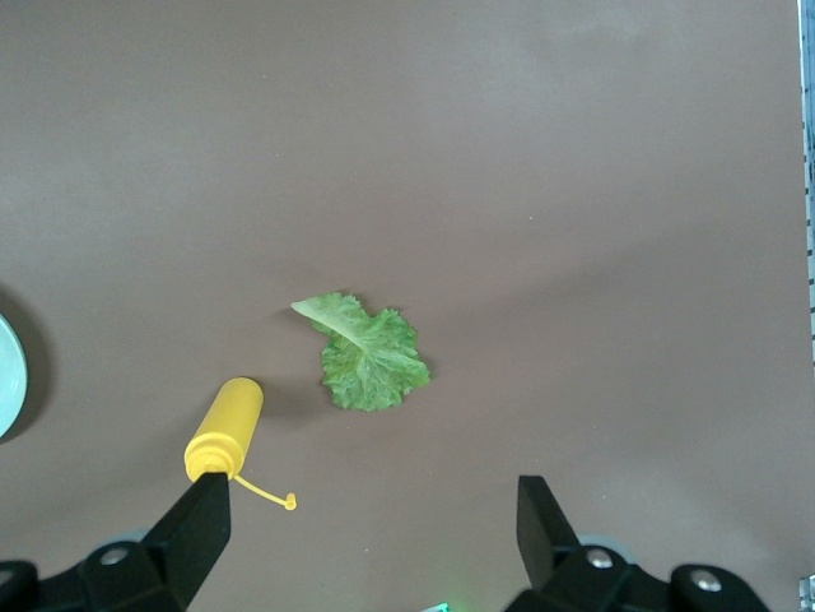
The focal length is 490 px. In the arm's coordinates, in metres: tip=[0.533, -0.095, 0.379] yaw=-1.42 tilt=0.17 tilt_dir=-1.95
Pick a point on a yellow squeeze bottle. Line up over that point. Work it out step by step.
Yellow squeeze bottle: pixel (219, 445)
Where the gripper would land: (345, 296)
Offset right in the image ~ -0.110 m
Offset up in the image ~ -0.097 m
Image right, in the arm's axes = (cos(yaw), sin(yaw)) = (cos(-1.42), sin(-1.42)) = (0.150, -0.989)
Image up, in the arm's axes = (-sin(yaw), cos(yaw)) = (0.989, 0.150)
Move = offset right * image right + offset up * image up = -0.110 * (0.150, -0.989) + (-0.097) * (0.989, 0.150) = (-0.112, 0.094) m
New position = tip + move = (0.533, -0.095) + (-0.112, 0.094) = (0.421, -0.001) m
Distance to move = sqrt((-0.112)**2 + 0.094**2) = 0.146 m
Lined up to begin with (within 0.02 m)? 0.146 >= 0.02, so no
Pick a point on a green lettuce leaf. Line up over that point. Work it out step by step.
Green lettuce leaf: pixel (372, 364)
Where the gripper would land: (345, 296)
Offset right in the image ~ 0.026 m
Offset up in the image ~ -0.075 m
Image right, in the arm's axes = (cos(yaw), sin(yaw)) = (cos(-1.42), sin(-1.42)) = (0.150, -0.989)
Image up, in the arm's axes = (-sin(yaw), cos(yaw)) = (0.989, 0.150)
Move = offset right * image right + offset up * image up = 0.026 * (0.150, -0.989) + (-0.075) * (0.989, 0.150) = (-0.070, -0.037) m
New position = tip + move = (0.533, -0.095) + (-0.070, -0.037) = (0.463, -0.132) m
Distance to move = sqrt((-0.070)**2 + (-0.037)**2) = 0.079 m
Lined up to begin with (within 0.02 m)? 0.079 >= 0.02, so no
